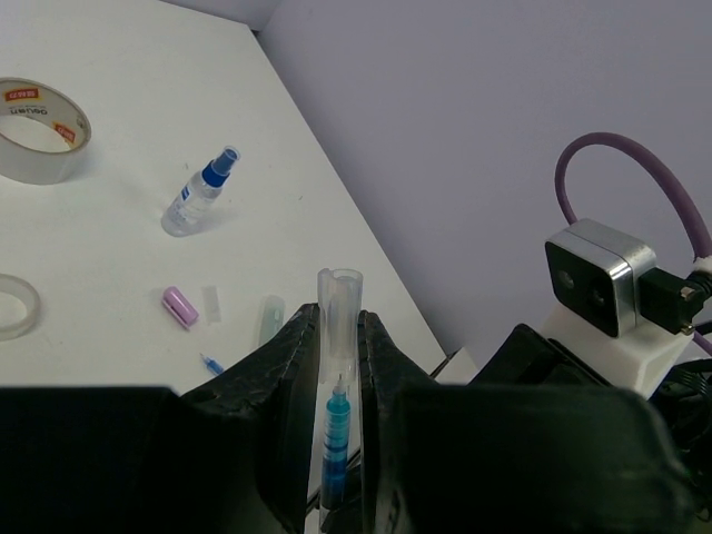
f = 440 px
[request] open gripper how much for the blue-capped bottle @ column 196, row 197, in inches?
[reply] about 1.2 inches
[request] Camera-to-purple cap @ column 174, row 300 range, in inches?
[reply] about 16.6 inches
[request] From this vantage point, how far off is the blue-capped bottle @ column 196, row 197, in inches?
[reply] about 17.1 inches
